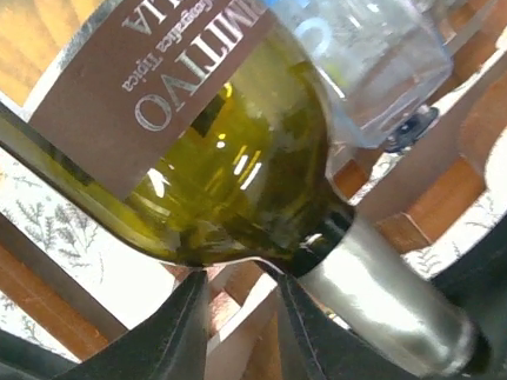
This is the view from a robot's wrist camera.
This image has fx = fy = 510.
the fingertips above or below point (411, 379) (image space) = above
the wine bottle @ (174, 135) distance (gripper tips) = 5.2 cm
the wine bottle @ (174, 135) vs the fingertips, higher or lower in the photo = higher
